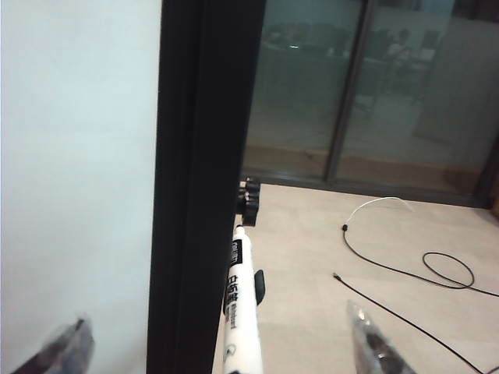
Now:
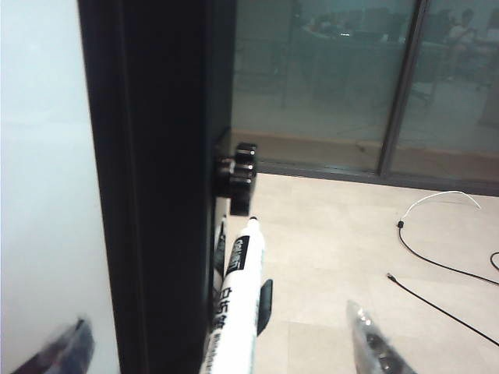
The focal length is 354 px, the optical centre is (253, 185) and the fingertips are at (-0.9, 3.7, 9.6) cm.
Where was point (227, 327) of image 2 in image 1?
[238, 300]
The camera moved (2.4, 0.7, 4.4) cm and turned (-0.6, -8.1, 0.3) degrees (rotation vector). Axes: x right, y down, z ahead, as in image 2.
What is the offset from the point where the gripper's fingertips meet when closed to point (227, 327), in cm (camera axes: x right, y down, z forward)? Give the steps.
In image 1: (238, 300)
Lens distortion: small
With the camera's turn undone = (238, 300) rotated by (0.6, 8.1, -0.3) degrees = (289, 296)
Shift in x = 289 − 227 = 62 px
Pixels from centre = 289 − 253 = 36 px
Depth = (focal length × move right − pixels from centre × move ahead) ÷ shift = (354 × 2.4 − 36 × 4.4) ÷ 62 = (849.6 − 158.4) ÷ 62 = 691.2 ÷ 62 = 11.1 cm
Right of the camera = (x − centre x) × depth ÷ focal length = (227 − 253) × 11.1 ÷ 354 = -0.8 cm
Down from the camera = (y − centre y) × depth ÷ focal length = (327 − 185) × 11.1 ÷ 354 = 4.5 cm
From the fingertips = (right, down, depth) − fingertips = (-0.8, 4.5, 11.1) − (-0.9, 3.7, 9.6) = (0.1, 0.8, 1.5) cm
Would closing now pinch that exact spot? maybe
